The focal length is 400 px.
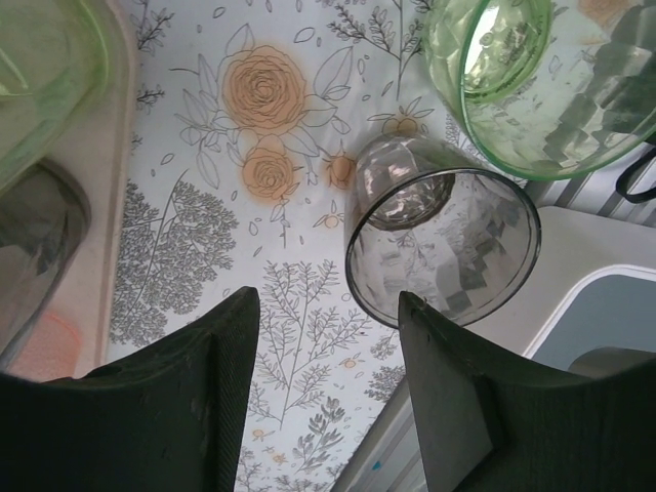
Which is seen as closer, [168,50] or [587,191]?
[168,50]

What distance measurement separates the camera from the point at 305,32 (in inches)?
6.86

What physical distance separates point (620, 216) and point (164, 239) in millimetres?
267

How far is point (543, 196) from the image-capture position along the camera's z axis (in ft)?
0.744

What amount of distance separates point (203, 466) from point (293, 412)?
245mm

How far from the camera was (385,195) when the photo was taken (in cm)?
13.4

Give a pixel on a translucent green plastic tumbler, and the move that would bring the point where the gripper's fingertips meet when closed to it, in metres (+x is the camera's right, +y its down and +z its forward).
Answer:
(555, 103), offset (0.104, -0.084, 0.032)

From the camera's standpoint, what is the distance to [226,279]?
0.796 ft

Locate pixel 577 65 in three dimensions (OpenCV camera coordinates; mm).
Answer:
(121, -86, 189)

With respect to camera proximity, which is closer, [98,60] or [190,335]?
[190,335]

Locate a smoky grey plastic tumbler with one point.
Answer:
[30,246]

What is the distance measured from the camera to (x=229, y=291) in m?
0.248

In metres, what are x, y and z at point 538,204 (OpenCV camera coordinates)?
(0.123, -0.024, 0.229)

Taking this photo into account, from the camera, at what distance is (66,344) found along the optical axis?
0.250 metres

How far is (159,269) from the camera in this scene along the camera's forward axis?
0.235 meters

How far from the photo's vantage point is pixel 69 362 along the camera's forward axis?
0.837 ft

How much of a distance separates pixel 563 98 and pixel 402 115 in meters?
0.071

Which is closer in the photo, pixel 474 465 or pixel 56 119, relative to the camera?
pixel 474 465

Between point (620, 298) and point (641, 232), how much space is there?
63 mm
